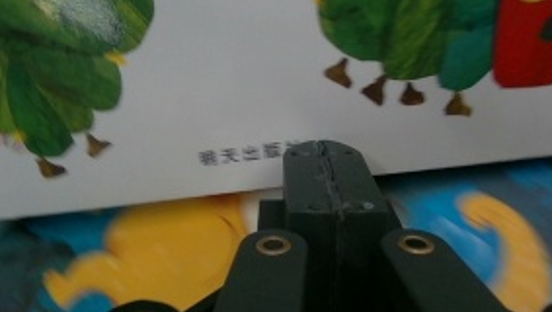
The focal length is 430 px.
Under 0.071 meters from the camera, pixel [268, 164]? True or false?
False.
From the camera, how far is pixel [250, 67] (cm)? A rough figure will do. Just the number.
10
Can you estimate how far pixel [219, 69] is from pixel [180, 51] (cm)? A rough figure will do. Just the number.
1
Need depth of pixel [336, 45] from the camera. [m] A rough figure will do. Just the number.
0.10
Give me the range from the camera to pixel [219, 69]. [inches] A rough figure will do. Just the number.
4
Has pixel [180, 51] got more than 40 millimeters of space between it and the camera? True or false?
True.
